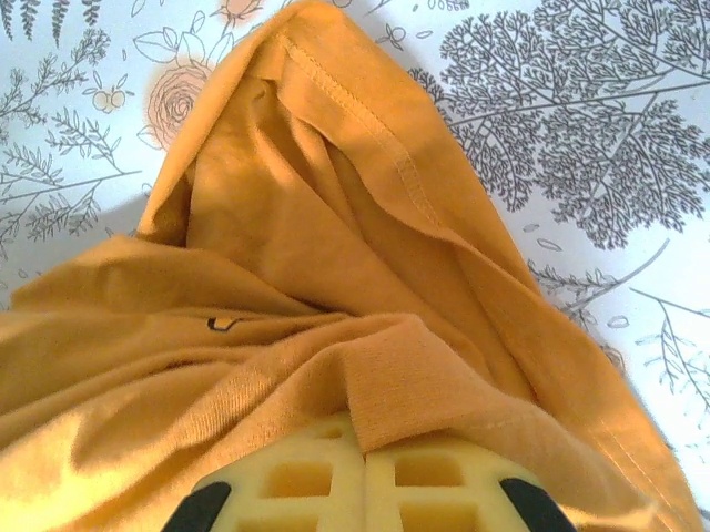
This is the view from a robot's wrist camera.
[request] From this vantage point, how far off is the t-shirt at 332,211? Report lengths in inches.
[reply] It's 6.7 inches away.
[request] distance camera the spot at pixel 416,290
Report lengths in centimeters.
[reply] Around 17.1 centimeters.
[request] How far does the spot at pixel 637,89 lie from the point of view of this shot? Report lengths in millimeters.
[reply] Looks like 160 millimeters.
